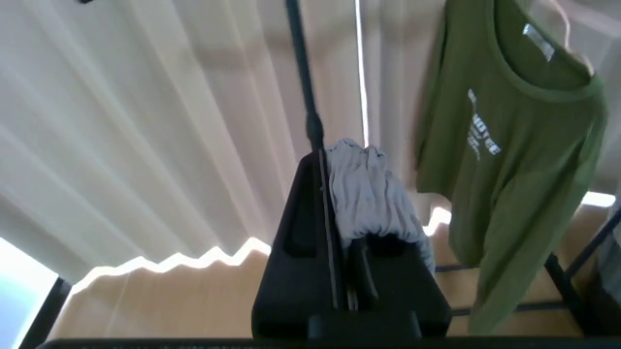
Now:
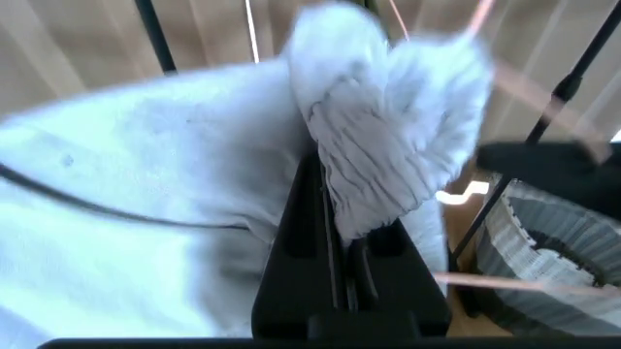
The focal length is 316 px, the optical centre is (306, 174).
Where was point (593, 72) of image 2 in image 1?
out of view
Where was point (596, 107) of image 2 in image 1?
out of view
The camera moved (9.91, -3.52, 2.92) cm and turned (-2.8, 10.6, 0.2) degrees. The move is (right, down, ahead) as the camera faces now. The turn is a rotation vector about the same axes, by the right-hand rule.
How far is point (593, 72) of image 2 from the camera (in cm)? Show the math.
Same point in image 1: out of view, so can't triangulate
Estimated depth: about 86.0 cm
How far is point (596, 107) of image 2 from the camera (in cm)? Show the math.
Same point in image 1: out of view, so can't triangulate
Estimated depth: about 94.2 cm
